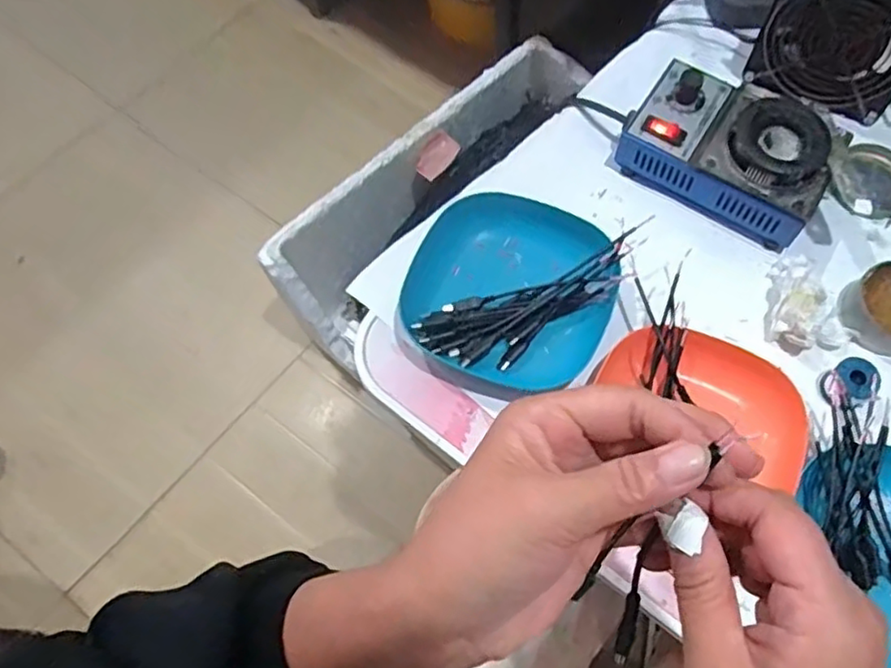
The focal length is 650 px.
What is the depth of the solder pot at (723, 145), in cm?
49.9
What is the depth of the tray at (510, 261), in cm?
46.4
